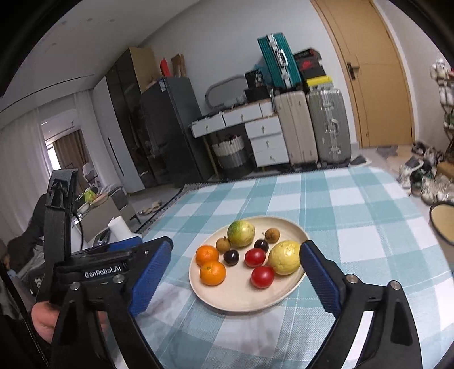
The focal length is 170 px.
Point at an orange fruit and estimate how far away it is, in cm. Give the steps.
Position in the image: (213, 272)
Opposite edges: (199, 273), (226, 273)
Span in the image = 226 - 199 = 27 px
Actual span ≈ 4.1 cm
Distance from the camera = focal length · actual span / span in the image = 170 · 4.1 / 27 = 25.8 cm
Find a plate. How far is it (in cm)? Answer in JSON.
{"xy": [235, 295], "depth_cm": 22.8}
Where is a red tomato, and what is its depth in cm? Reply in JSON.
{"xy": [262, 277], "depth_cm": 21.6}
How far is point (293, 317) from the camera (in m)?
0.171
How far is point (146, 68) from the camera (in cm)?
193.0
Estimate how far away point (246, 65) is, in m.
1.803
